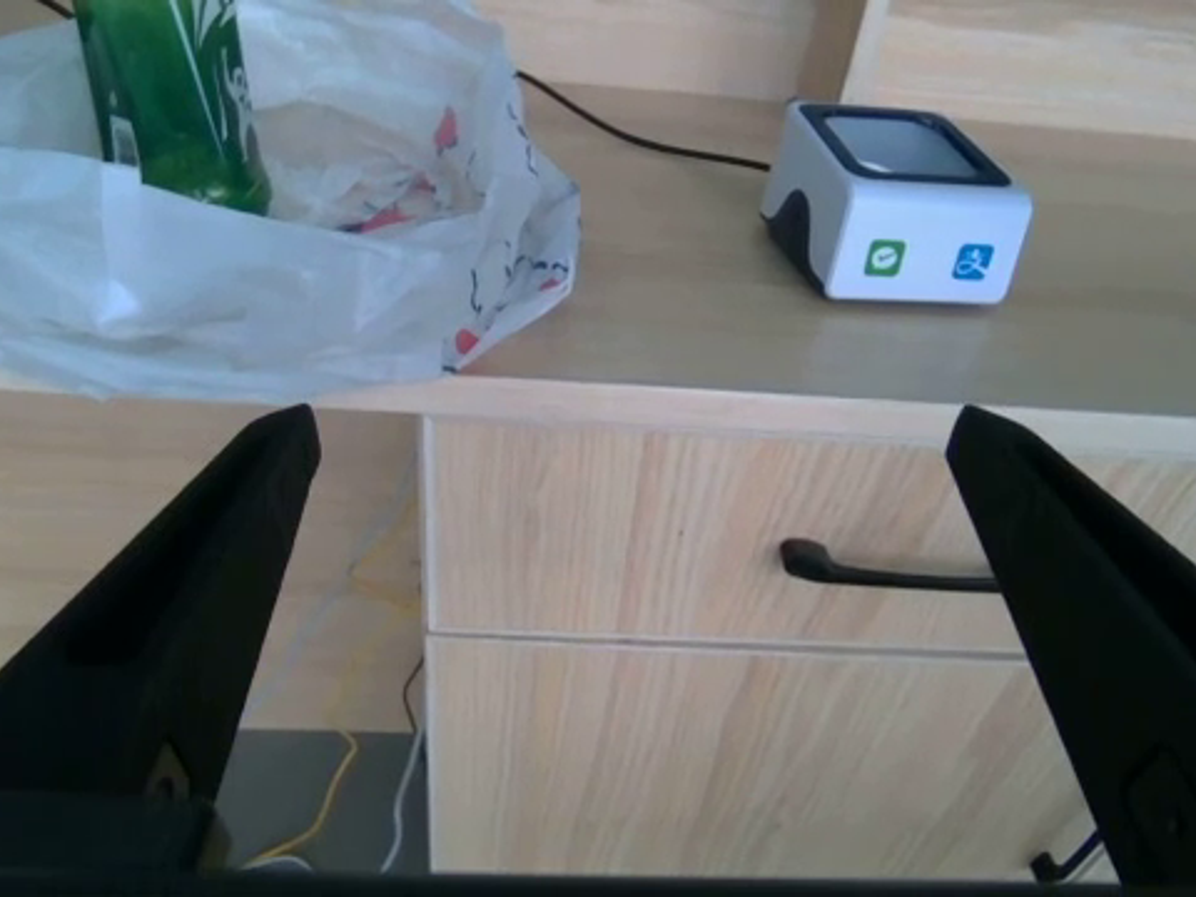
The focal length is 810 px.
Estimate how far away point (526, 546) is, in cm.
36.7
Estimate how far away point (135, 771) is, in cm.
6.9
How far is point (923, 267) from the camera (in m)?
0.378
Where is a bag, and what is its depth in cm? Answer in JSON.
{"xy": [118, 287], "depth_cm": 19.0}
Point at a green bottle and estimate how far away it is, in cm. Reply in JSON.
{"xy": [163, 46], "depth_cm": 30.5}
